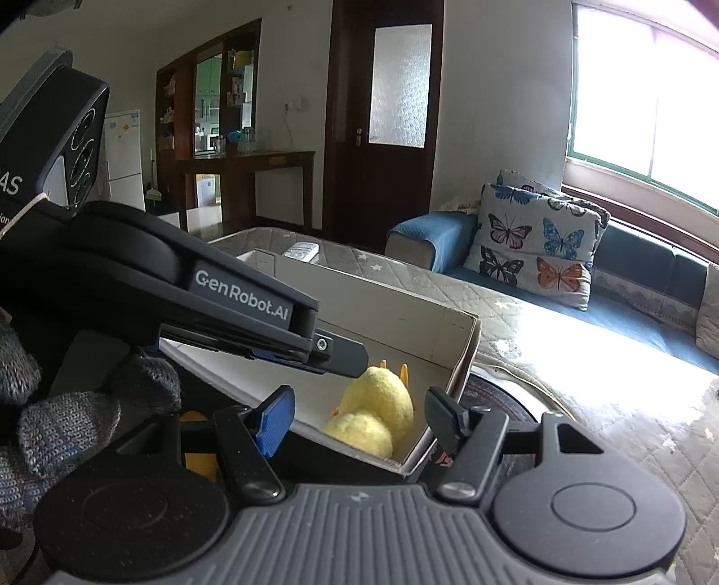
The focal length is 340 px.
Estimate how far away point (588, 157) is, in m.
1.784
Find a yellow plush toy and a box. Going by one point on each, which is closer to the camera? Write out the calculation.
Yellow plush toy: at (375, 413), depth ≈ 20.8 cm
Box: at (400, 327), depth ≈ 34.0 cm
Compare the depths: 20.8 < 34.0
Closer: yellow plush toy
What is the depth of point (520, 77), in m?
1.352
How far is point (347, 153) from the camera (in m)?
2.352
